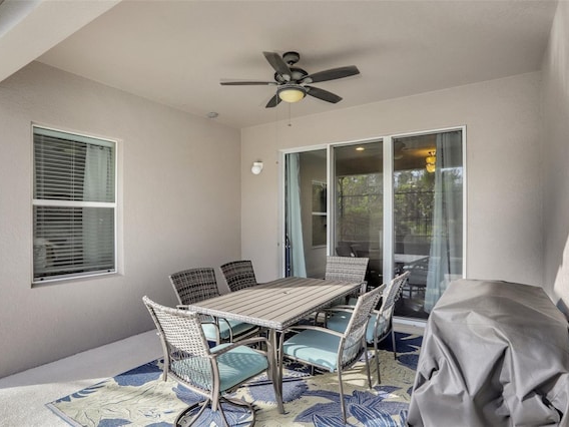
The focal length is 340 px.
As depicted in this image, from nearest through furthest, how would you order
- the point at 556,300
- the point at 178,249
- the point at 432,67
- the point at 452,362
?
the point at 452,362 → the point at 556,300 → the point at 432,67 → the point at 178,249

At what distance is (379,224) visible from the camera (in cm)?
440

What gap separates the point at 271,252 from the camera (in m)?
5.36

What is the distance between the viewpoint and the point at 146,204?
4.25m

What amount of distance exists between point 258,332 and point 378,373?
43.0 inches

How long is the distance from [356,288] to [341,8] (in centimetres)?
249

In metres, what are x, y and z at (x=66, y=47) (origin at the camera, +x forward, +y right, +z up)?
(3.01, -1.89, 1.44)

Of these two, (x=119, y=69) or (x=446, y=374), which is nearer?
(x=446, y=374)

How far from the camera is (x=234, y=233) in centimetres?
556

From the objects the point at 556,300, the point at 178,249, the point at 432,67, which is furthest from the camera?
the point at 178,249

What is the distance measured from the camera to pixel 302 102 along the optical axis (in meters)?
4.39

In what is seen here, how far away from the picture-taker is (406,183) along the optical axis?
13.8 feet

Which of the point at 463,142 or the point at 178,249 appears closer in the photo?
the point at 463,142

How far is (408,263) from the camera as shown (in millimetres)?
4202

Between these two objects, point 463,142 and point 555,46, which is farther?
point 463,142

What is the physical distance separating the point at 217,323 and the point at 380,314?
1.35 meters

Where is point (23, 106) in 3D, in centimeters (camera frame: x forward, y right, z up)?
(322, -241, 99)

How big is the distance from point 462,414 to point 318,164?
406cm

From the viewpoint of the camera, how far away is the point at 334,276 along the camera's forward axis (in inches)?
164

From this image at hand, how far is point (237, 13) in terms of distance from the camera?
247cm

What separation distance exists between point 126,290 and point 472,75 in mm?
4556

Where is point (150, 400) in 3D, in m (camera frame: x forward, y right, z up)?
(2.59, -1.01, -1.42)

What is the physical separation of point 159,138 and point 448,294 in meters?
3.86
